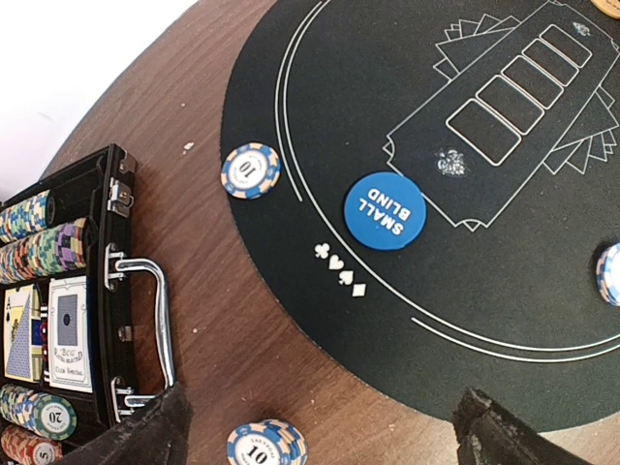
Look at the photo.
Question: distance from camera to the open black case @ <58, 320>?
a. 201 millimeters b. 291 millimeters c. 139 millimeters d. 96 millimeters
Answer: a.

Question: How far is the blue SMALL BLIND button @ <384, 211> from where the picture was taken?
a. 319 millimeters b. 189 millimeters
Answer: b.

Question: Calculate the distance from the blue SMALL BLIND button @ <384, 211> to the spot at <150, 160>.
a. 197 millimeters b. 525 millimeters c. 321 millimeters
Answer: a.

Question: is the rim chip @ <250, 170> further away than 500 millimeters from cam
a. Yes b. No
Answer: b.

